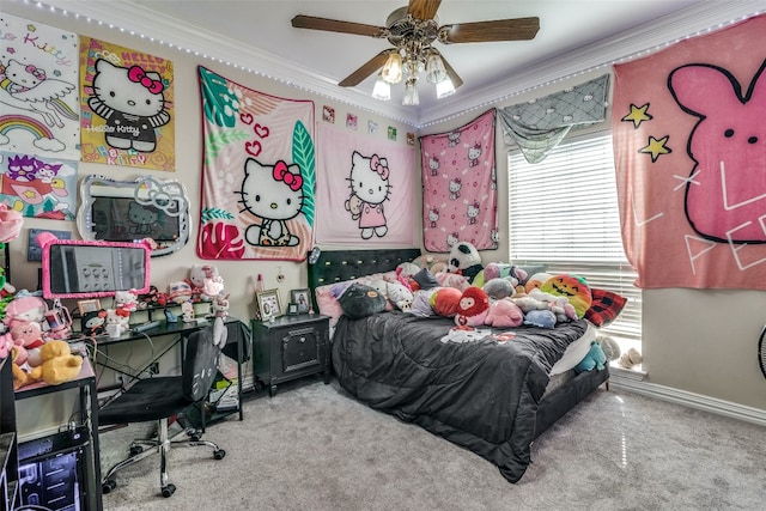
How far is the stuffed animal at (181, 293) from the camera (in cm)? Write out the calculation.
Edges: (168, 291), (191, 291)
Real size ≈ 16.5 cm
Apparent size = 191 − 168 = 23 px
Focal length ≈ 360 px
Depth = focal length × real size / apparent size = 360 × 16.5 / 23 = 258.3 cm
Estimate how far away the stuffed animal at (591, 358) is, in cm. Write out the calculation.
Edges: (599, 343), (577, 374)
Real size ≈ 27.7 cm
Apparent size = √((599 − 577)² + (374 − 343)²) = 38 px
Depth = focal length × real size / apparent size = 360 × 27.7 / 38 = 262.4 cm
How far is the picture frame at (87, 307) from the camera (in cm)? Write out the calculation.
Edges: (78, 309), (100, 302)
Real size ≈ 13.9 cm
Apparent size = √((100 − 78)² + (309 − 302)²) = 23 px
Depth = focal length × real size / apparent size = 360 × 13.9 / 23 = 217.6 cm
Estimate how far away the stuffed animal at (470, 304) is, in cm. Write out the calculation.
Edges: (472, 286), (472, 326)
Real size ≈ 29.9 cm
Apparent size = 326 − 286 = 40 px
Depth = focal length × real size / apparent size = 360 × 29.9 / 40 = 269.1 cm
